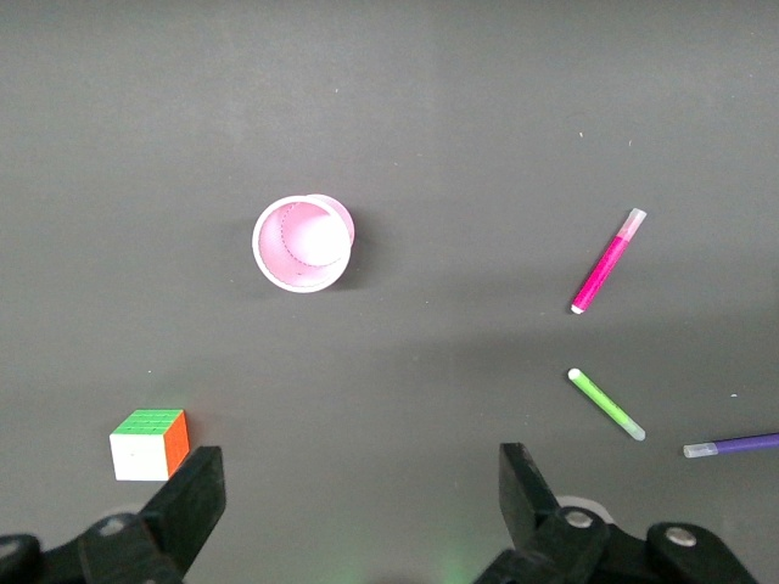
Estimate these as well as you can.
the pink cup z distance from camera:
52.9 cm
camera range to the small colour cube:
53.4 cm
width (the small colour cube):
9.0 cm
